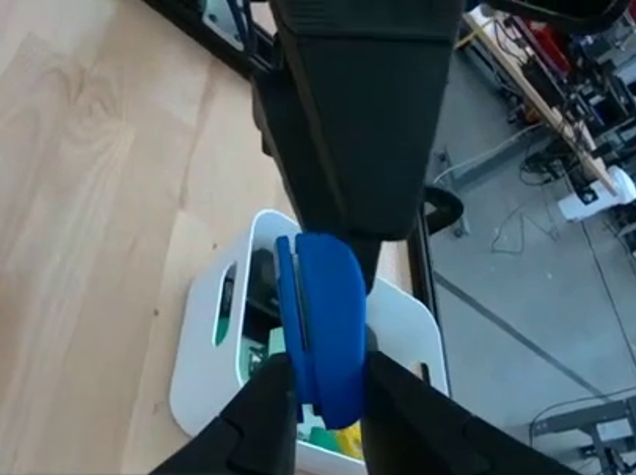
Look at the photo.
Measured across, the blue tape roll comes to 0.016 metres.
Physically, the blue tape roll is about 0.039 metres in length.
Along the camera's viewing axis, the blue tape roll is 0.101 metres out.
